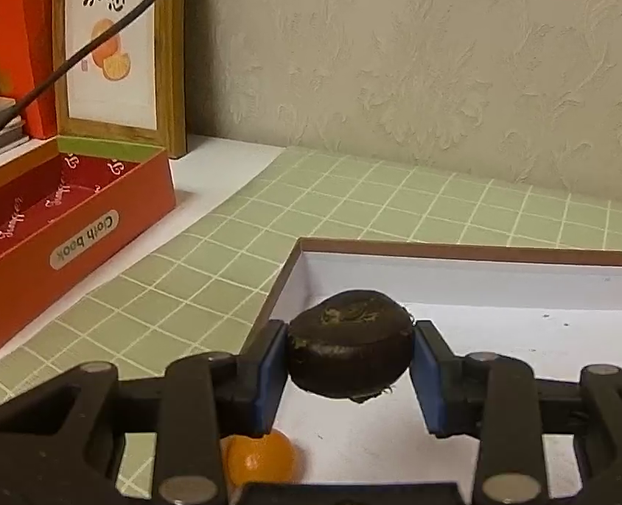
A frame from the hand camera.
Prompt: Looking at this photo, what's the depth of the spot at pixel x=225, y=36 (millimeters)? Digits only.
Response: 588

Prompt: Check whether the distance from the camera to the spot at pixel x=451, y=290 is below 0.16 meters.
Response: No

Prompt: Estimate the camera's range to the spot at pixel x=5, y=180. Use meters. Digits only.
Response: 0.487

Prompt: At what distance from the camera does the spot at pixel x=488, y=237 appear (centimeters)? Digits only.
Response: 40.4

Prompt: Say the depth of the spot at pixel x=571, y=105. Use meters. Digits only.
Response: 0.440

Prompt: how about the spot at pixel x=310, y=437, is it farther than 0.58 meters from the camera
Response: No

